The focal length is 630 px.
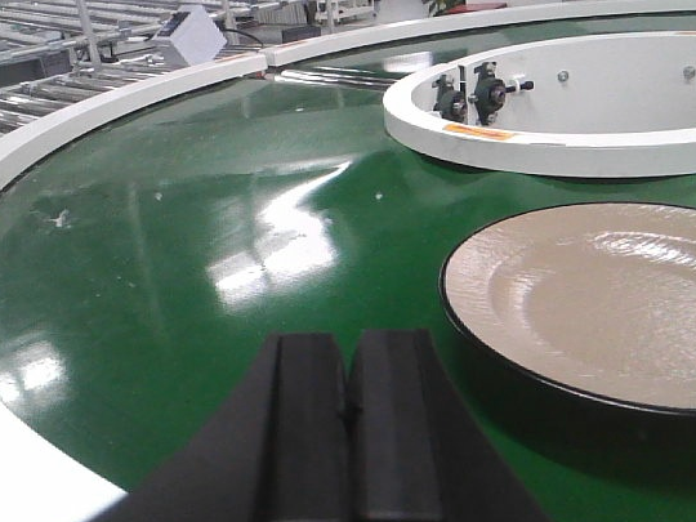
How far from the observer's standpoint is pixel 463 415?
9.8 cm

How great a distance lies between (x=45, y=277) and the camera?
0.55 m

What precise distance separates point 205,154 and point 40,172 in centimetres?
21.7

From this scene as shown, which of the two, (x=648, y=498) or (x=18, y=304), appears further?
(x=18, y=304)

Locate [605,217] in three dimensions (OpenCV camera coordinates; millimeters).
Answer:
(180, -31, 444)

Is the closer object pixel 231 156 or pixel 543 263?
pixel 543 263

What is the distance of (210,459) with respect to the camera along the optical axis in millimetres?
83

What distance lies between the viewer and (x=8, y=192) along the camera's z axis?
77.5 centimetres

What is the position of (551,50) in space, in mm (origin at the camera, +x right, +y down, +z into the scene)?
(351, -364, 1079)

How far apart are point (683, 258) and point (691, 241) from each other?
0.56 inches

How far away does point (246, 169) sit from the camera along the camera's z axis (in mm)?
762

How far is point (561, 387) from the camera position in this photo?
0.978 feet

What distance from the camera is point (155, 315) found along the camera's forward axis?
47.6cm

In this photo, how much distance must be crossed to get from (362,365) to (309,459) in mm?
20

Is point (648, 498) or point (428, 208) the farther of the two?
point (428, 208)

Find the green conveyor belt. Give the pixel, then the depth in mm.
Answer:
(206, 261), 548 mm

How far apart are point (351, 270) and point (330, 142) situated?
360 mm

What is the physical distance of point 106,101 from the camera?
1.04m
